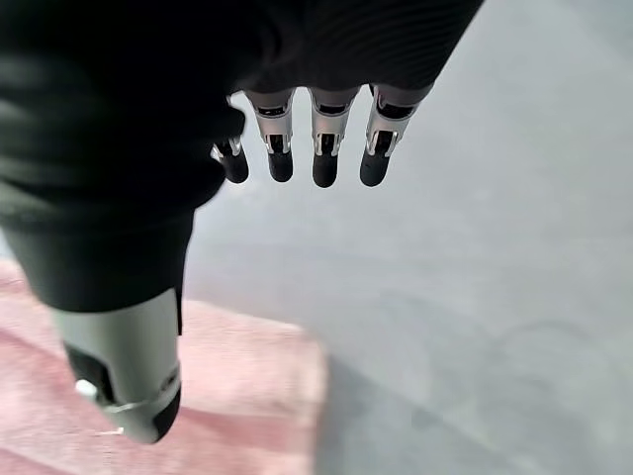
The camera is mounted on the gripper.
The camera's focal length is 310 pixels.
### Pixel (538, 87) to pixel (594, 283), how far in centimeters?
24.2 cm.

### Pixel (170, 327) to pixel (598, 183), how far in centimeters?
50.1 cm.

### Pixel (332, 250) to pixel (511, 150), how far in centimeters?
24.0 cm.

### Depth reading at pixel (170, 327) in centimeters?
7.6 cm.

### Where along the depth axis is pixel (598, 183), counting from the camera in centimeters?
37.5 cm.

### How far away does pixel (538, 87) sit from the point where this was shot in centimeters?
37.4 cm.

